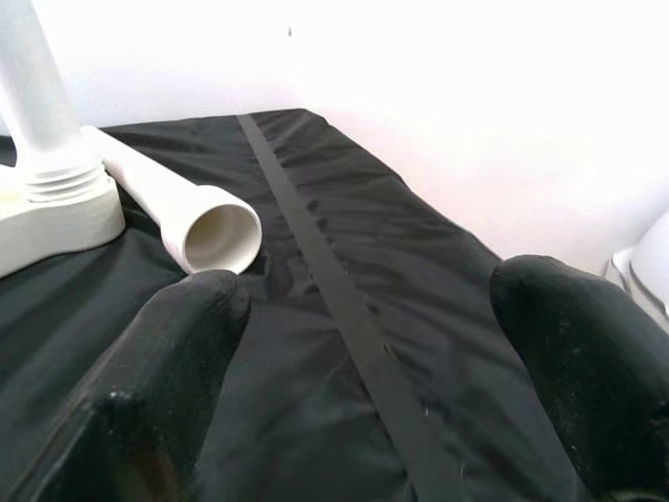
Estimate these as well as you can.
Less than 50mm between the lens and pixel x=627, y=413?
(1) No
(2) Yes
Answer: (1)
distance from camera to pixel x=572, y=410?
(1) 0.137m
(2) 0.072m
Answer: (2)
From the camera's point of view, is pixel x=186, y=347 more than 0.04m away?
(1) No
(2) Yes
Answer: (2)
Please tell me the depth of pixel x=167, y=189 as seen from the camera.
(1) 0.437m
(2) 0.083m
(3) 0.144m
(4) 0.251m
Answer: (4)
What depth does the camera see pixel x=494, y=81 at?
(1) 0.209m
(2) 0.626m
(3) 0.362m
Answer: (2)
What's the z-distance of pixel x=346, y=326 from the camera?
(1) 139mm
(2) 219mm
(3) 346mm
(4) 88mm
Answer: (2)
